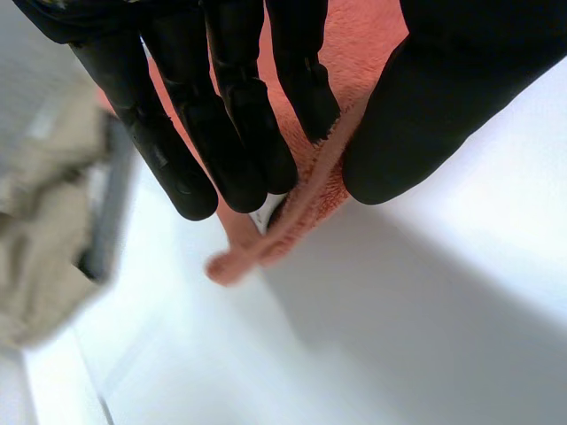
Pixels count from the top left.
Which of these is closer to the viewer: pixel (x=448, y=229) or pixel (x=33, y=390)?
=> pixel (x=448, y=229)
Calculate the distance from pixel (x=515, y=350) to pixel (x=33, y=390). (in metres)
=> 0.397 m
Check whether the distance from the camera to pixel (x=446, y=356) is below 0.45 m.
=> yep
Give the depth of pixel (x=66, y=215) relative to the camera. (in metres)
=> 0.396 m
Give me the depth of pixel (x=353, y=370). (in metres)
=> 0.240 m
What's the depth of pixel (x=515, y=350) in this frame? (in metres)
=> 0.211 m
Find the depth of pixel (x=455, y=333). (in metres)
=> 0.226 m
